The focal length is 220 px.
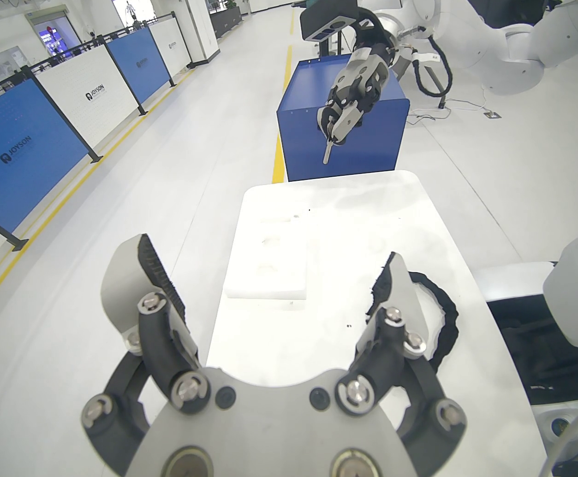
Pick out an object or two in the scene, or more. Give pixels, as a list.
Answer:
- key (327,154)

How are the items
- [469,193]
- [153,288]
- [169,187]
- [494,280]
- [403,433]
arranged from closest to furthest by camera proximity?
[403,433] < [153,288] < [494,280] < [469,193] < [169,187]

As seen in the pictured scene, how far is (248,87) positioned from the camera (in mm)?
3498

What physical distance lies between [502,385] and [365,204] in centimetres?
51.3

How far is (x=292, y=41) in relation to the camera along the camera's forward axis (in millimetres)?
4990

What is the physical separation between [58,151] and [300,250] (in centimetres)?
339.4

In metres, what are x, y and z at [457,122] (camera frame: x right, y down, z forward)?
(1.566, -1.070, 2.057)

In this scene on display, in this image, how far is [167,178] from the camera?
85.26 inches

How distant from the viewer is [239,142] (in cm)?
239.5

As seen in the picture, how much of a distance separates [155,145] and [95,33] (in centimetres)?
364.0

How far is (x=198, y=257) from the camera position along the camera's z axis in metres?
1.468

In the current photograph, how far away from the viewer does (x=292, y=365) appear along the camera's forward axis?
433 millimetres

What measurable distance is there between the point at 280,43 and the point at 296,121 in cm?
609.0

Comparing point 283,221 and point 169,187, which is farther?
point 169,187

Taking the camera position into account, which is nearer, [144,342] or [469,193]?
[144,342]

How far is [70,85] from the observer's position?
94.73 inches

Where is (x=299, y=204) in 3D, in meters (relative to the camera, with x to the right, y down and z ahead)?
(0.032, -0.106, 0.692)

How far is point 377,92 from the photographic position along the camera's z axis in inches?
11.88
